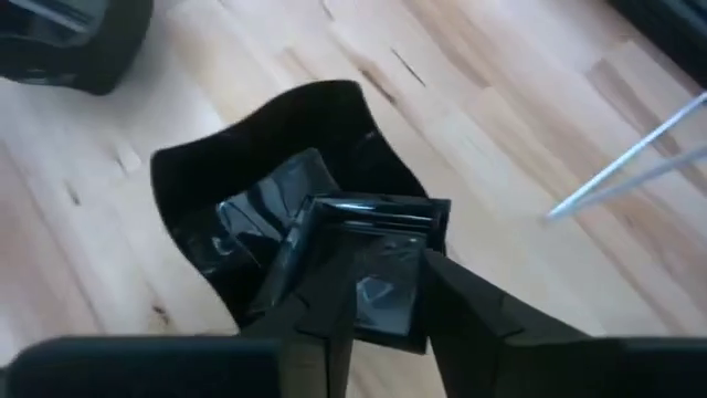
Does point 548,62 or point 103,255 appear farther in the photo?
point 548,62

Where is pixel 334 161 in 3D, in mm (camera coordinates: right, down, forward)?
(-10, -19, 181)

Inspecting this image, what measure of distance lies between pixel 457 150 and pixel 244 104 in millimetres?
118

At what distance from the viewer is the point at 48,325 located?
164 millimetres

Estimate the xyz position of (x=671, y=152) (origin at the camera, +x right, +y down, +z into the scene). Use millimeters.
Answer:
(173, -26, 194)

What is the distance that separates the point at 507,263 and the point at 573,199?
51mm

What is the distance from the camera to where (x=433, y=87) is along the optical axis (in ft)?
0.660

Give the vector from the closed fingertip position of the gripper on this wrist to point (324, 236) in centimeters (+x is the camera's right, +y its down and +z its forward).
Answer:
(-2.2, -0.4, 3.7)

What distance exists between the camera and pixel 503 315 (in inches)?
2.56

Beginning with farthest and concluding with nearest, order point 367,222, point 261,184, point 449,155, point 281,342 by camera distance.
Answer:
point 449,155, point 261,184, point 367,222, point 281,342

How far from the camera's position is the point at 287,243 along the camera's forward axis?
0.461 ft

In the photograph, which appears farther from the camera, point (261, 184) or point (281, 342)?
point (261, 184)

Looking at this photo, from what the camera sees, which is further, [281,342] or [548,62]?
[548,62]

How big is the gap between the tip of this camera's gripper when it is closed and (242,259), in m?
0.070

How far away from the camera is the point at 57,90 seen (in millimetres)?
194

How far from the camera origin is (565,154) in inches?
7.63

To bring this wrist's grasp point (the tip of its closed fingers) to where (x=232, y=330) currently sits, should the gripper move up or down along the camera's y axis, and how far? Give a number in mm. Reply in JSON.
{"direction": "down", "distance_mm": 42}

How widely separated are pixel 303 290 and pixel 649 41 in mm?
254

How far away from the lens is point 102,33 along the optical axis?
161 mm

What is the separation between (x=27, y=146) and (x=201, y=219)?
115mm

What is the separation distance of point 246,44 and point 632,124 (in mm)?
220

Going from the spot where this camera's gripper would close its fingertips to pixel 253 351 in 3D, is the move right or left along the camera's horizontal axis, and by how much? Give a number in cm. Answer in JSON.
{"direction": "left", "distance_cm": 2.0}

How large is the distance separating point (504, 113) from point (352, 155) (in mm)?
89

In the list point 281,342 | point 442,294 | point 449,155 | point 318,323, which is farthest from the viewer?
point 449,155

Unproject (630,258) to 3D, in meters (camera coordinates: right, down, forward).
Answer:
(0.141, 0.029, 0.181)

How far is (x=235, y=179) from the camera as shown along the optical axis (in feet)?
0.524

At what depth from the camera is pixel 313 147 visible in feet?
0.589
